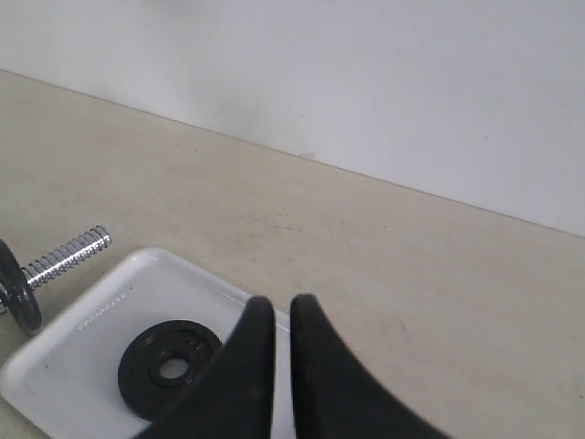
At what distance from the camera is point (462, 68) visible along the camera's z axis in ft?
1.785

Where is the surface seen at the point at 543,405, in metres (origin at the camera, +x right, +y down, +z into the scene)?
(0.219, 0.161, 0.464)

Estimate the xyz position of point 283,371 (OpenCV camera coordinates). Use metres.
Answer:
(-0.002, 0.031, 0.108)

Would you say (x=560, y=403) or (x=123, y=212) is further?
(x=123, y=212)

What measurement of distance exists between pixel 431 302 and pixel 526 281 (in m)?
0.116

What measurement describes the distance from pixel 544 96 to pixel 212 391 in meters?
0.548

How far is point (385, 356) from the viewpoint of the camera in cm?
49.1

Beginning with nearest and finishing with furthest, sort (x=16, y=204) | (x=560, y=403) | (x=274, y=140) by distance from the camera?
(x=560, y=403) → (x=16, y=204) → (x=274, y=140)

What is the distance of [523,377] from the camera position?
1.583ft

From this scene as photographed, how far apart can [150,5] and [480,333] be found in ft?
1.807

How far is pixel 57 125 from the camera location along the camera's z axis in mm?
740

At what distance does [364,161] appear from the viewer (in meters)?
0.679

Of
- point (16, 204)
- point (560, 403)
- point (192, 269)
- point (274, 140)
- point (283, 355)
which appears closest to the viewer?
point (283, 355)

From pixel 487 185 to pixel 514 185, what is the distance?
0.030m

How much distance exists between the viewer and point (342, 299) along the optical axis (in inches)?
21.13

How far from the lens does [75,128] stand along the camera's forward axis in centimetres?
73.7

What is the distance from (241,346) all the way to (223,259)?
480 millimetres

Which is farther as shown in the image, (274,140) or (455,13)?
(274,140)

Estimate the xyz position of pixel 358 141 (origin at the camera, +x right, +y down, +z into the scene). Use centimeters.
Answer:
(8.5, -10.1, 66.1)

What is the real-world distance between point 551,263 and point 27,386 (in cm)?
54.5

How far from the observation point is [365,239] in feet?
1.984

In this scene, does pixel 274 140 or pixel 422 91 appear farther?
pixel 274 140

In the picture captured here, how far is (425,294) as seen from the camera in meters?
0.548
